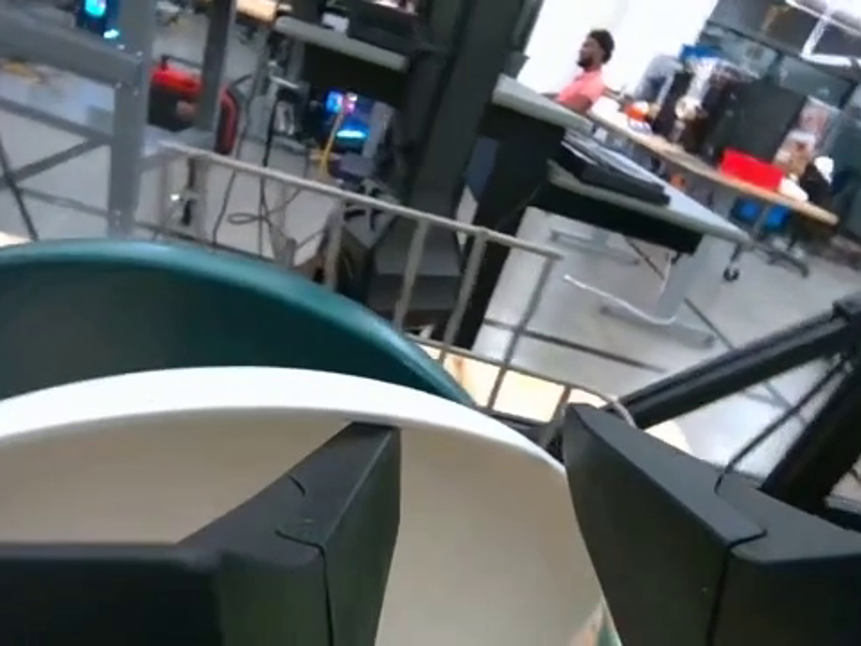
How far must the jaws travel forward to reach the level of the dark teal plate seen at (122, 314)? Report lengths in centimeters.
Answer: Roughly 4.2 cm
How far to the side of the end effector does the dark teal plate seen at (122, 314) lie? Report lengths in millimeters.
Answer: 88 mm to the left
